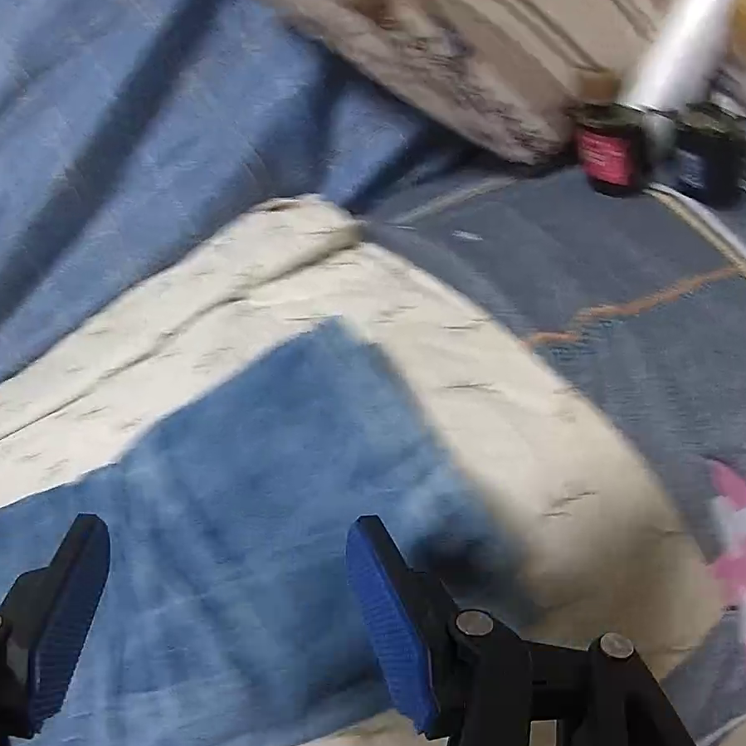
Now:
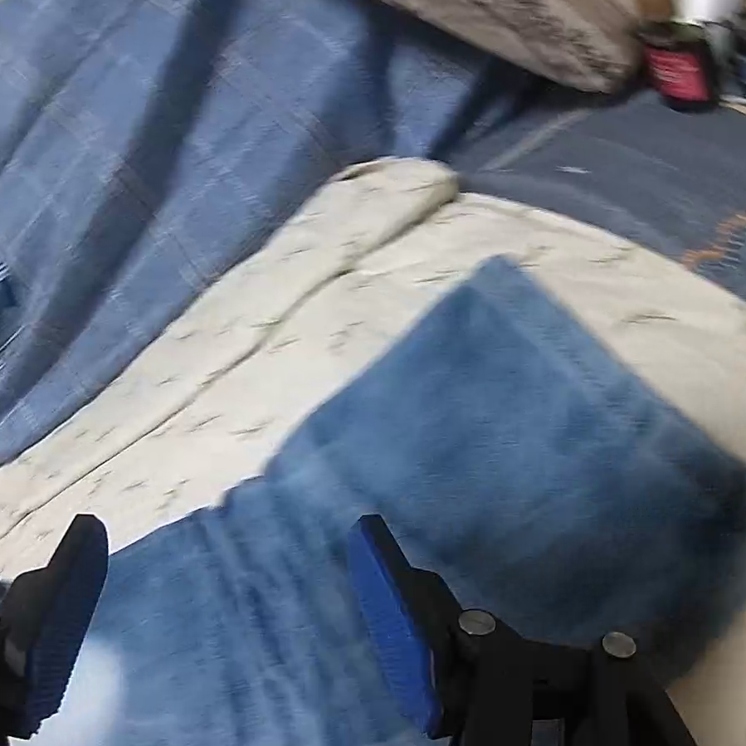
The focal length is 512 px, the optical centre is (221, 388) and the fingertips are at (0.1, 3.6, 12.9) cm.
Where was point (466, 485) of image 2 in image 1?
[265, 505]
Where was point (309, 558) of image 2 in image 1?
[130, 537]
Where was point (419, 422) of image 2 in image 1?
[243, 445]
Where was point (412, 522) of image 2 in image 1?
[217, 527]
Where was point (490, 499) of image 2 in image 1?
[280, 519]
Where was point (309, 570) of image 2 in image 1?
[128, 547]
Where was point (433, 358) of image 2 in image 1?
[265, 393]
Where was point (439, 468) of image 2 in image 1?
[249, 486]
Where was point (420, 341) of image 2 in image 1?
[255, 378]
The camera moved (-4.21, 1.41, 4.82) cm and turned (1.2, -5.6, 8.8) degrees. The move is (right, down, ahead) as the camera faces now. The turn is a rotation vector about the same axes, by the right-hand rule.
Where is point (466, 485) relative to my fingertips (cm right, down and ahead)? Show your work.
Same point in image 1: (265, 505)
Lens distortion: too large to triangulate
Depth by eye ≈ 16.6 cm
Right of the camera ≈ 8.8 cm
Down from the camera ≈ 3.5 cm
Offset = (right, down, depth) - fingertips = (8.8, 3.5, 16.6) - (0.1, 3.6, 12.9) = (8.7, -0.1, 3.7) cm
Between the fingers? no
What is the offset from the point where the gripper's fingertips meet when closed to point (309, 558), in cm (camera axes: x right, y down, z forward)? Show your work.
Same point in image 1: (130, 537)
Lens distortion: too large to triangulate
Depth by eye ≈ 18.9 cm
Right of the camera ≈ 3.4 cm
Down from the camera ≈ 6.6 cm
Offset = (right, down, depth) - fingertips = (3.4, 6.6, 18.9) - (0.1, 3.6, 12.9) = (3.3, 3.0, 6.0) cm
Between the fingers? no
